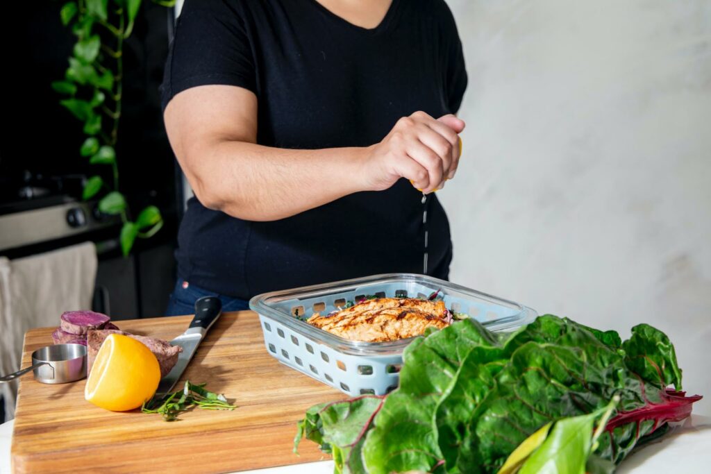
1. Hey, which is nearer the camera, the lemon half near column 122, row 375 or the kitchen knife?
the lemon half
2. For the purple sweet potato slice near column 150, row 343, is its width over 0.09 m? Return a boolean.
false
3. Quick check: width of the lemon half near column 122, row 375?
0.068 m
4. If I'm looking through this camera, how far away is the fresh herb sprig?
1.062 m
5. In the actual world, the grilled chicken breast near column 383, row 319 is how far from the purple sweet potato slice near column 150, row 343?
0.225 m
